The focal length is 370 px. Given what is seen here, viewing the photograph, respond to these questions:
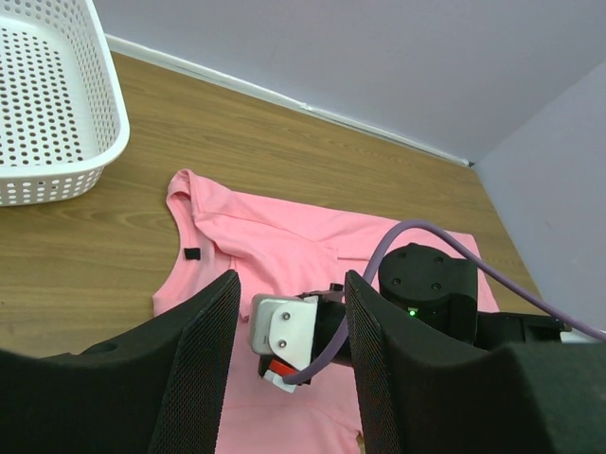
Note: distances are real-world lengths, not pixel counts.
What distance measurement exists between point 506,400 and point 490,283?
798 millimetres

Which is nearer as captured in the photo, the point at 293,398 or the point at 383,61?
the point at 293,398

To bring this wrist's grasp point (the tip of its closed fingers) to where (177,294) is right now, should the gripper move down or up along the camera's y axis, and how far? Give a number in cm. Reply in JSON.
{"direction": "down", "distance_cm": 5.4}

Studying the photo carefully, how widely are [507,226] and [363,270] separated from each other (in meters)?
0.563

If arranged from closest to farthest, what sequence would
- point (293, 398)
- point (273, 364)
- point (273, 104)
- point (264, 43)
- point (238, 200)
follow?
point (273, 364)
point (293, 398)
point (238, 200)
point (264, 43)
point (273, 104)

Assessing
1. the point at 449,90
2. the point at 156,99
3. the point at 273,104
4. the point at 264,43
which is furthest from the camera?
the point at 449,90

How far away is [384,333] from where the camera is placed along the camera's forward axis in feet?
0.274

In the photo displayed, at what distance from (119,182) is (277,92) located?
40.7 centimetres

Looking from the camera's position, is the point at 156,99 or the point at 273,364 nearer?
the point at 273,364

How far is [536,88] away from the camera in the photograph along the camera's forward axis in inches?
33.62

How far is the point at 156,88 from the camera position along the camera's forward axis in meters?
0.574

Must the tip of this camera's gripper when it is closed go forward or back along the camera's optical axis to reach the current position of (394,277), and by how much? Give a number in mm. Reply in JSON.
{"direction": "forward", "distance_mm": 118}

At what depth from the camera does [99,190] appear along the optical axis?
43.6cm

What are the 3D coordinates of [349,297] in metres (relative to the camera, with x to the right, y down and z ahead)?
(0.015, 0.023, 0.130)

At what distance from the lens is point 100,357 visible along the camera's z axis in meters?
0.063

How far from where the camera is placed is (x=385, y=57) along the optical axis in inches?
28.44

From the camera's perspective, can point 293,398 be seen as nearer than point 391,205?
Yes

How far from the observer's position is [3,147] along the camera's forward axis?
40.1 centimetres

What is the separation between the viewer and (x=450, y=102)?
851mm

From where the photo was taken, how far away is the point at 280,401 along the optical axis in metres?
0.409

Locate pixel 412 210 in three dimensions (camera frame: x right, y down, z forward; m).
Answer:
(0.215, -0.044, 0.747)

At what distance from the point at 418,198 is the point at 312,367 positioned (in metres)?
0.600

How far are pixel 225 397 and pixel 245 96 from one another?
1.687 feet

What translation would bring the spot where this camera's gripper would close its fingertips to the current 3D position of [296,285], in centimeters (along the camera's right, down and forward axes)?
(-0.6, 5.5, 34.9)

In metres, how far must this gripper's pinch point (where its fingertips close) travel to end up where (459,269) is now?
0.163

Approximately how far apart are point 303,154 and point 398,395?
628 mm

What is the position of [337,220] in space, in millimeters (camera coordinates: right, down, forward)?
(52, -19, 609)
